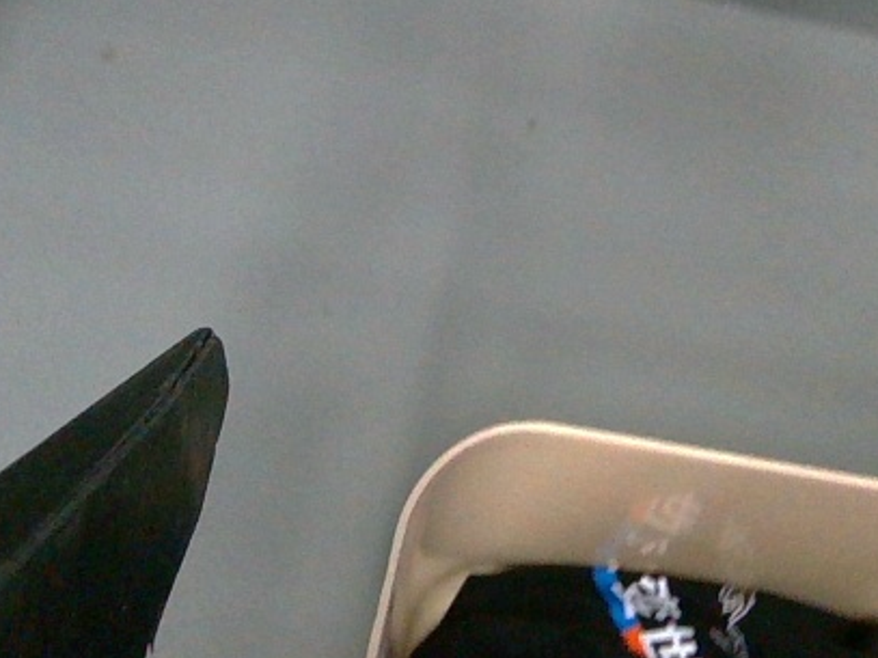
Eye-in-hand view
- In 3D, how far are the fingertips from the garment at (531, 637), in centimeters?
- about 37.8 centimeters
